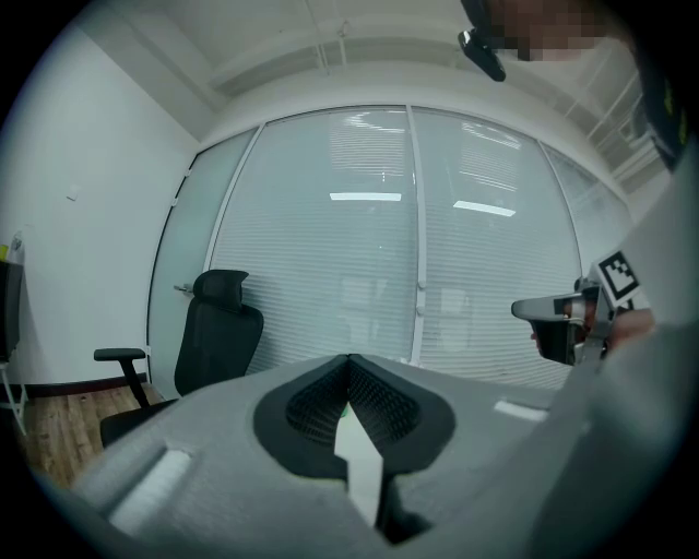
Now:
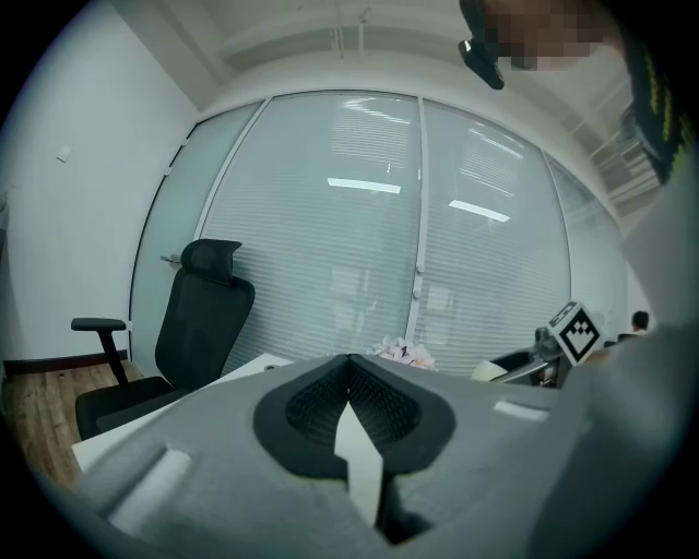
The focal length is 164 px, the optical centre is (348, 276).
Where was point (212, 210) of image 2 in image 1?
[222, 236]
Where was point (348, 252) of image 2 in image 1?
[355, 265]
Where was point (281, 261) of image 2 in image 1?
[292, 280]
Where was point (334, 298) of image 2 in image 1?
[346, 311]
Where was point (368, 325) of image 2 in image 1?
[381, 335]
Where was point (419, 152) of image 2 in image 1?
[415, 153]
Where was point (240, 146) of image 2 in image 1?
[240, 171]
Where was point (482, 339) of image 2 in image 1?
[498, 337]
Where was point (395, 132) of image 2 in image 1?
[388, 136]
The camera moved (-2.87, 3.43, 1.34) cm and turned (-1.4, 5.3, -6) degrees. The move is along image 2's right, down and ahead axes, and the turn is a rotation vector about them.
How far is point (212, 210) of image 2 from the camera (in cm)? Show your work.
Same point in image 1: (222, 236)
Lens distortion: too large to triangulate
Depth ≈ 71.9 cm
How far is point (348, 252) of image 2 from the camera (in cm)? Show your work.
Same point in image 1: (355, 265)
Lens distortion: small
Corrected for the turn = (355, 265) rotated by (1.4, -5.3, 6) degrees = (341, 261)
Shift in y = 261 - 252 = 9 px, too small to triangulate
Depth ≈ 65.0 cm
